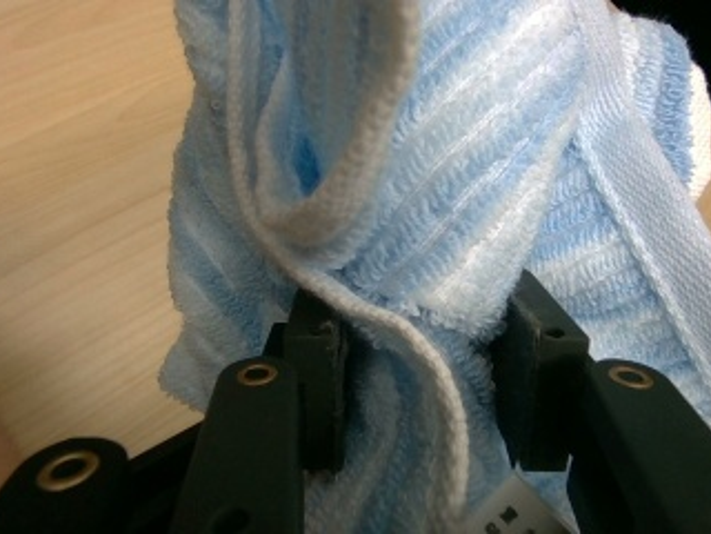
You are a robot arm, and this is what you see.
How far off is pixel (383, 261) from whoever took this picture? 8.3 cm
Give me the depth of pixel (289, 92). 8.6 cm
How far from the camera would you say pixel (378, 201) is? 8.1 cm
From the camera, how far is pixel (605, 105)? 9.8 cm
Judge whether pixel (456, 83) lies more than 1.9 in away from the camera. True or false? True
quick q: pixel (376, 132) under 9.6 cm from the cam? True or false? True
